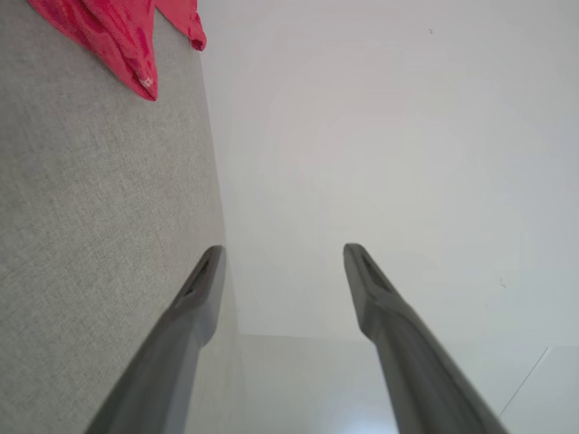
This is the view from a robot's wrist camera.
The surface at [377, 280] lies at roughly 8.6 cm from the camera.
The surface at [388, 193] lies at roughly 59.6 cm from the camera.
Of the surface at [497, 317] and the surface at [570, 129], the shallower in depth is the surface at [570, 129].
